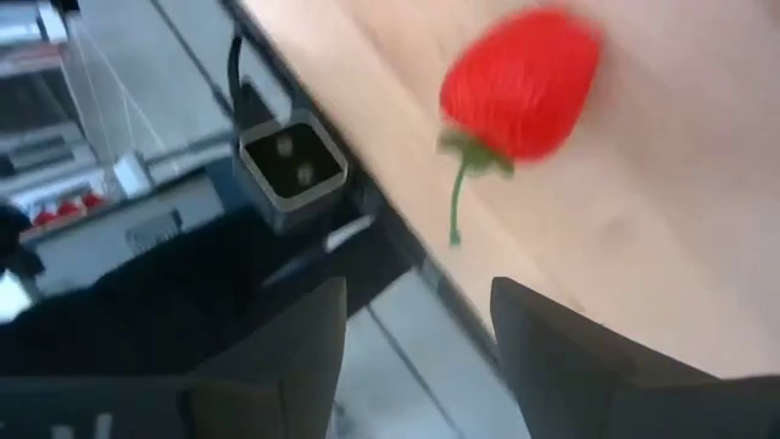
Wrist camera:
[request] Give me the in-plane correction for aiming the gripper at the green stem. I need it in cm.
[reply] 1.3 to the right, then 3.1 up
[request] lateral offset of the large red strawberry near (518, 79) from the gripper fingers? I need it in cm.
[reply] 2.5 to the right
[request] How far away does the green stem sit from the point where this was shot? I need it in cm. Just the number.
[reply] 12.1
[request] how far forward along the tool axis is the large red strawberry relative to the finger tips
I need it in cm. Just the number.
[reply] 1.6
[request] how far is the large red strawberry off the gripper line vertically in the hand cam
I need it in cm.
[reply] 5.4 up
